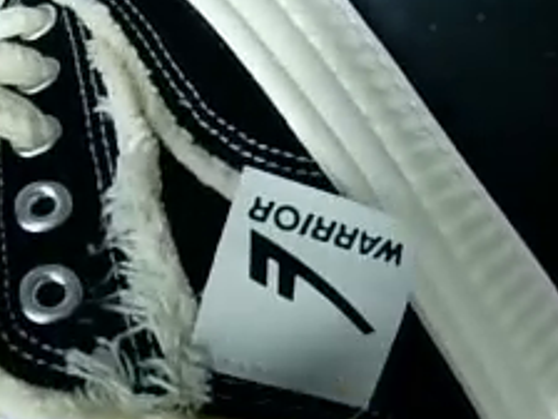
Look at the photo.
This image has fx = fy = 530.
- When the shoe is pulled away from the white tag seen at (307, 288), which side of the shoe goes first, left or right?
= left
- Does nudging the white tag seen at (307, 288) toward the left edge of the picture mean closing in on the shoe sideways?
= yes
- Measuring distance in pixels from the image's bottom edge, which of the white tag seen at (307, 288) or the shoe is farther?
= the shoe
